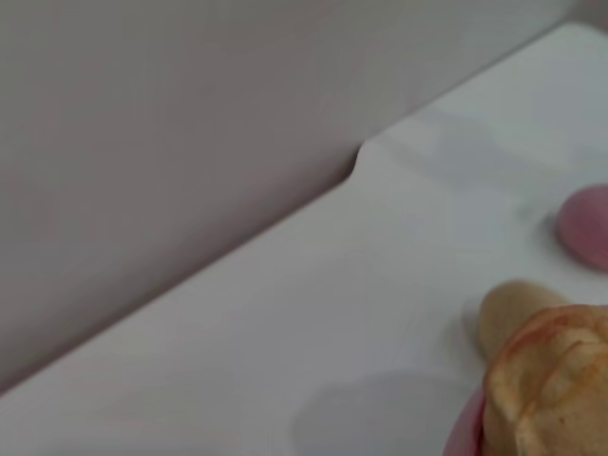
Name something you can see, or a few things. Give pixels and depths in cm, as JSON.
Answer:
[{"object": "wall", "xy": [191, 142], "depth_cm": 34.5}]

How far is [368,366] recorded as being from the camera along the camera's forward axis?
1.155 feet

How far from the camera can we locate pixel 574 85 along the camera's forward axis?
60.1 cm

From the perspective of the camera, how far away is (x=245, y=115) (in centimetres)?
36.5

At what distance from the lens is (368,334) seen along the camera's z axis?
0.37 m

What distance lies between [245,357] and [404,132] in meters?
0.27

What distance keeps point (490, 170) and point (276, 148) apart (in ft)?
0.64

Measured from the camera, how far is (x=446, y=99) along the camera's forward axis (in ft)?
1.83

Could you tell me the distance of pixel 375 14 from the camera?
402 mm

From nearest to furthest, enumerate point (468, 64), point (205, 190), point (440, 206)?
point (205, 190) < point (440, 206) < point (468, 64)

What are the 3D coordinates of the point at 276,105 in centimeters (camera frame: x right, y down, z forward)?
(-1.4, -8.2, 38.3)

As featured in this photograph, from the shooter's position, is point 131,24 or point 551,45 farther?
point 551,45

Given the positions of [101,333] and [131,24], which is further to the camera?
[101,333]

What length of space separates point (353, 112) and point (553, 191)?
0.18 meters

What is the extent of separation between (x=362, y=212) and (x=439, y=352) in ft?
0.41

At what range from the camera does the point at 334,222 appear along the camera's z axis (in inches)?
16.97

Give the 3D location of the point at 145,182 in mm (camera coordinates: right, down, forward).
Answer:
(-88, -28, 337)

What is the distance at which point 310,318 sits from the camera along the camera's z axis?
371 millimetres
